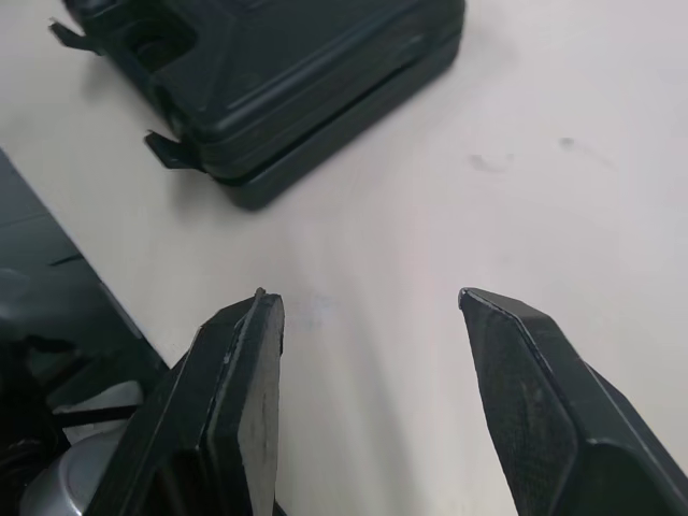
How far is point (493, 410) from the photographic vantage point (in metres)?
0.08

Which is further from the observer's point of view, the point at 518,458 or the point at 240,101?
the point at 240,101

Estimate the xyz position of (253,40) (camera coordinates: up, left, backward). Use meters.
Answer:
(0.109, 0.045, -0.208)

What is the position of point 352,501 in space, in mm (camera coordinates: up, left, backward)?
(-101, -3, -176)

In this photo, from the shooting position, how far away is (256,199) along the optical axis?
0.760ft

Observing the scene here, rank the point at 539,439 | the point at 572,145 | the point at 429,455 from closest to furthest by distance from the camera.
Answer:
the point at 539,439 < the point at 429,455 < the point at 572,145

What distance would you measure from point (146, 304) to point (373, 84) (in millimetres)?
174

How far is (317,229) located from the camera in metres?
0.24

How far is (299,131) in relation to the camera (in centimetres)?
21.7

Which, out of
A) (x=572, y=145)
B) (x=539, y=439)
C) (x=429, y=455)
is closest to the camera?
(x=539, y=439)

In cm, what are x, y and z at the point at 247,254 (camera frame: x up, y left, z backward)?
(0.3, 5.4, -23.5)

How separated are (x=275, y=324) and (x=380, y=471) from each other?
0.12 meters

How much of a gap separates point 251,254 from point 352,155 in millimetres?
85

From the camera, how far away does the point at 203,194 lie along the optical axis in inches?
10.10

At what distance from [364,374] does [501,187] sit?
125mm

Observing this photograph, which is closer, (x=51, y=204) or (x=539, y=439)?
(x=539, y=439)

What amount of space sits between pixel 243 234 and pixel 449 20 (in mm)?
169

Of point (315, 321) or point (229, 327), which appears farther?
point (315, 321)

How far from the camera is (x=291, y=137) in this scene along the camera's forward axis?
0.22 m

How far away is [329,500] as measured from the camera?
6.99 inches

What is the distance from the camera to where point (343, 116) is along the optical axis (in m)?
0.23

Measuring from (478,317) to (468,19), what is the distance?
0.890ft

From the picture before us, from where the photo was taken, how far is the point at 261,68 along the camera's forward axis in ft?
0.66
